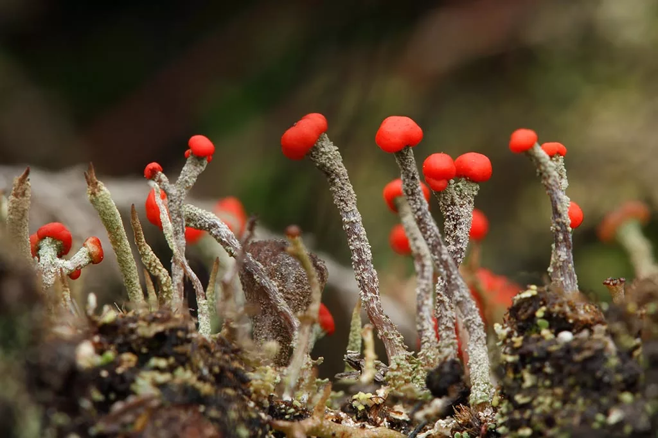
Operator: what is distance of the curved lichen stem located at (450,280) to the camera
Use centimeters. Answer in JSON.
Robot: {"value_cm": 7.2}
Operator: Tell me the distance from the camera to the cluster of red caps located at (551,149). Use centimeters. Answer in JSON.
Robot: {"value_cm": 7.5}
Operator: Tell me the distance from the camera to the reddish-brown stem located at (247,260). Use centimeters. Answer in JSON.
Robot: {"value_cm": 7.8}
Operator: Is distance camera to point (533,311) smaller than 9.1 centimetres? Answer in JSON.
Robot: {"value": true}
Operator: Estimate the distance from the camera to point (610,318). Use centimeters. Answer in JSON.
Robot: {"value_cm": 6.6}
